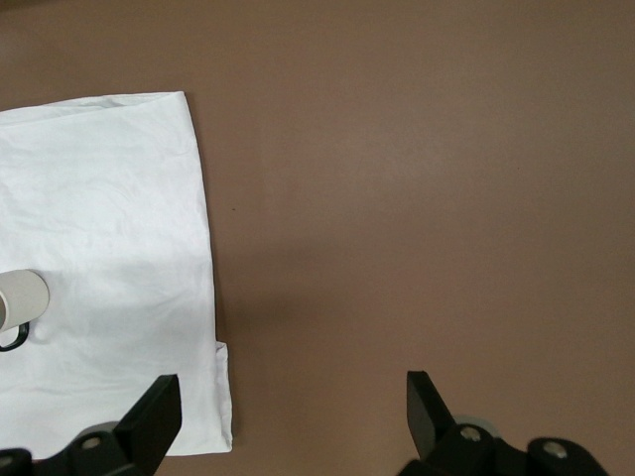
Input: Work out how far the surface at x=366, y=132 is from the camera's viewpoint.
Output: about 59.8 centimeters
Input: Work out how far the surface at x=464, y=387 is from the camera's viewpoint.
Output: about 63.7 centimeters
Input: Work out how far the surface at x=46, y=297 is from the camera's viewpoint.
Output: about 62.6 centimeters
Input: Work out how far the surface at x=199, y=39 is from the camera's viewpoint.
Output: about 59.6 centimeters
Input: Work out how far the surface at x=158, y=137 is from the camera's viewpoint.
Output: about 60.9 centimeters
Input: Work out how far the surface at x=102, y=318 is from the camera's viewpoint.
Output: about 63.9 centimeters
